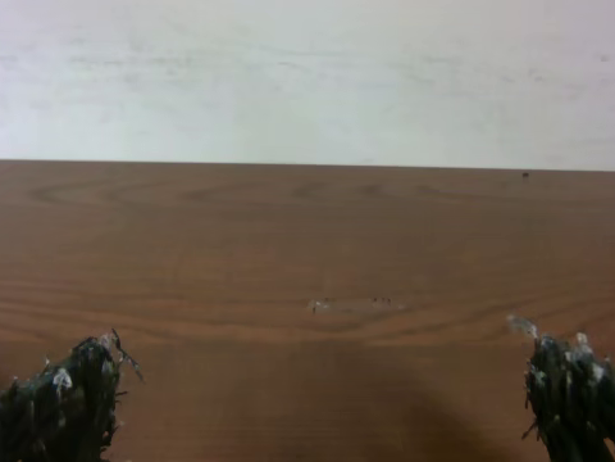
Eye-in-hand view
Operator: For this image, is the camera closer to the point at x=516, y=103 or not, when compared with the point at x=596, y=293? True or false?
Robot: false
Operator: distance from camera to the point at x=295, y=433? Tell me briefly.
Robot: About 10.2 inches from the camera.
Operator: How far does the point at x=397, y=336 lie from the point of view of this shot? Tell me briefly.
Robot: The camera is 13.0 inches from the point at x=397, y=336.
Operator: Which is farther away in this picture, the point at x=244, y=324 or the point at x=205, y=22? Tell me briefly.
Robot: I'd go with the point at x=205, y=22.
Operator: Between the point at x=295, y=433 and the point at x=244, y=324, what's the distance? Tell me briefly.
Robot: They're about 4.1 inches apart.
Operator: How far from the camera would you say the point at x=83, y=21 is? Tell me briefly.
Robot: Estimated at 20.2 inches.
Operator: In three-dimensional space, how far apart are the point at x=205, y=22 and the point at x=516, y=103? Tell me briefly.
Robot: Around 16.9 inches.
